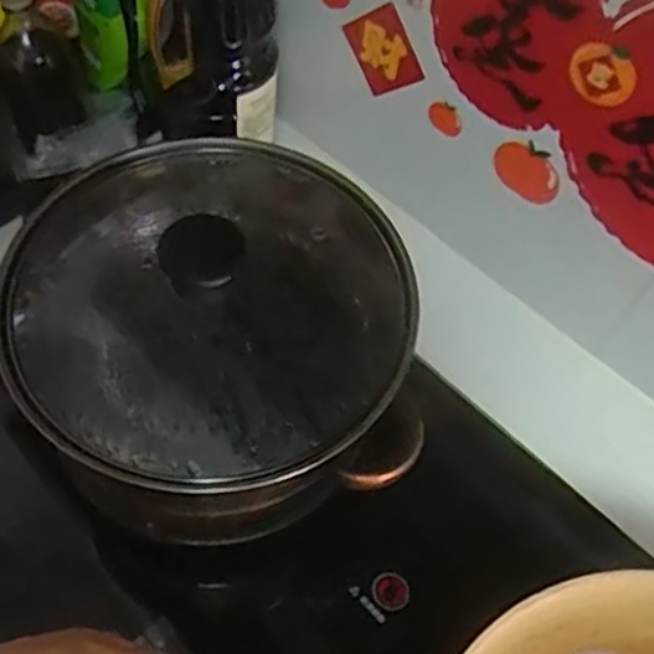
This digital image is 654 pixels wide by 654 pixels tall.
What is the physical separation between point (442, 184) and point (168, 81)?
1.237 ft

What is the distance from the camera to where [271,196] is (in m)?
0.59

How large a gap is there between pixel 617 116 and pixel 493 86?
94 mm

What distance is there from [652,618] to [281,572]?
1.113 feet

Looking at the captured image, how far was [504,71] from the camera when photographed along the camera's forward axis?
0.59 metres

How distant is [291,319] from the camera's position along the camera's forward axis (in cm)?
48.2

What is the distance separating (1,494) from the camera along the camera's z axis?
49.76 inches

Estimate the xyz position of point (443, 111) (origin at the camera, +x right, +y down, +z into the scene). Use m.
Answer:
(0.091, -0.174, 0.647)

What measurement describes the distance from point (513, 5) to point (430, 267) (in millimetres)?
233

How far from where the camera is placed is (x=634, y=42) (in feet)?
1.69

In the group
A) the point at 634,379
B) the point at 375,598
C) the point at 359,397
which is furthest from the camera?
the point at 634,379

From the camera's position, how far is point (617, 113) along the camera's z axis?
0.55 metres

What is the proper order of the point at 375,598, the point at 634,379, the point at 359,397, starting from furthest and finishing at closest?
the point at 634,379 > the point at 375,598 > the point at 359,397

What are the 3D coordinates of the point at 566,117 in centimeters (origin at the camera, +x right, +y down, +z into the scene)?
(16.7, -14.9, 58.4)

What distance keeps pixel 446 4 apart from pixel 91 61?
0.34 meters

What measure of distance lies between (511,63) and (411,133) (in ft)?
1.14

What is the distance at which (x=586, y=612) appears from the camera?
456 millimetres

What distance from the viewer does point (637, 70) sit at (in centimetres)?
52.5

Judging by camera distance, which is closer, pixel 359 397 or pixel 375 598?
pixel 359 397

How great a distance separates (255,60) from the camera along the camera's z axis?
2.127ft

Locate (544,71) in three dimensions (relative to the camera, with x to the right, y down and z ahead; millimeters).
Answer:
(148, -179, 571)
